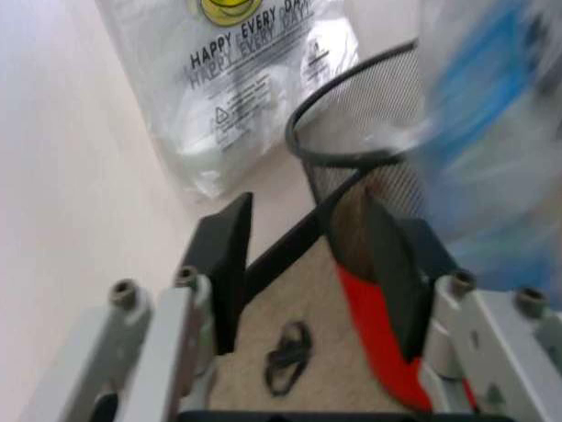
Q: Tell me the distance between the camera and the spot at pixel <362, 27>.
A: Looking through the camera, the spot at pixel <362, 27> is about 58.3 centimeters away.
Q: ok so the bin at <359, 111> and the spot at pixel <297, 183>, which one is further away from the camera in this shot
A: Ranking the bin at <359, 111> and the spot at pixel <297, 183> by depth, the farther comes out as the spot at pixel <297, 183>.
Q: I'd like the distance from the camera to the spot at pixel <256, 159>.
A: The camera sees the spot at pixel <256, 159> at a depth of 45.8 centimeters.
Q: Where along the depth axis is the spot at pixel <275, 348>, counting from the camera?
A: In this image, the depth of the spot at pixel <275, 348> is roughly 48.3 centimeters.
